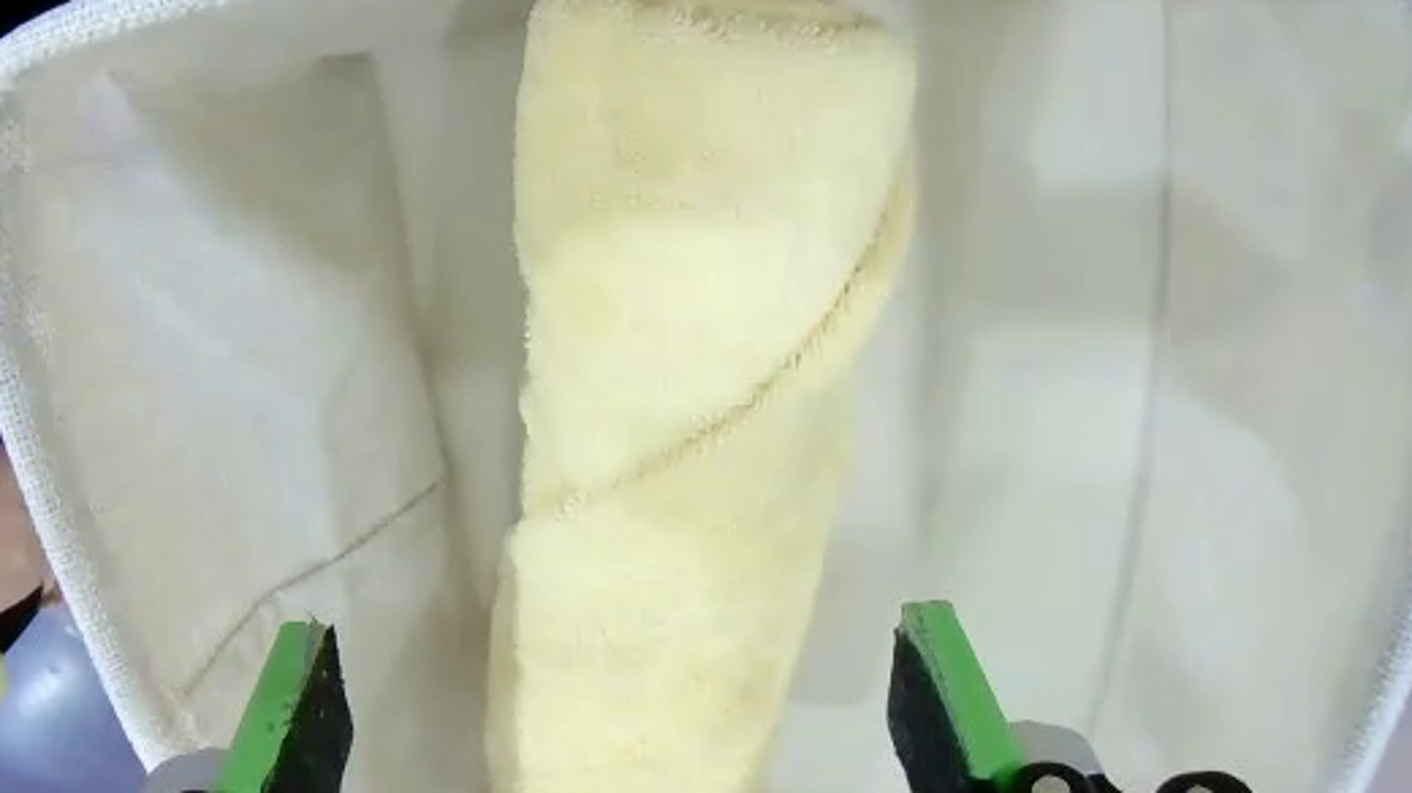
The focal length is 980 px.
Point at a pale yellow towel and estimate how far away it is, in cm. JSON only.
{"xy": [688, 403], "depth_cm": 18.3}
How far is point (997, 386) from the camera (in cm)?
23.6
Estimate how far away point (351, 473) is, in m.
0.235
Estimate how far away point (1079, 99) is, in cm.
20.4
